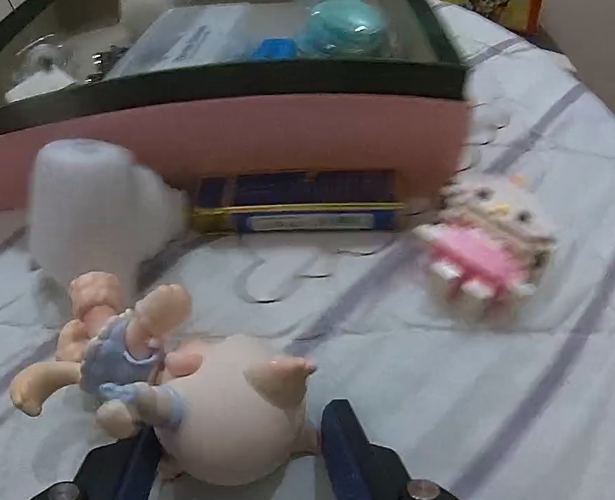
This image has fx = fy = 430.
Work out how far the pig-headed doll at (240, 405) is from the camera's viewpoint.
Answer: Around 93 millimeters.
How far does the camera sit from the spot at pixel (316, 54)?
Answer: I'd say 219 millimeters.
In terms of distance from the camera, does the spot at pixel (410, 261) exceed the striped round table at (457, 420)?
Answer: yes
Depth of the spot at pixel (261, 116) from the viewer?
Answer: Close to 146 millimeters.
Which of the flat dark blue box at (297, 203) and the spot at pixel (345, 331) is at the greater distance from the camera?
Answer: The flat dark blue box at (297, 203) is the farther one.
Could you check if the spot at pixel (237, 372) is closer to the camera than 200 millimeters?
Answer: yes
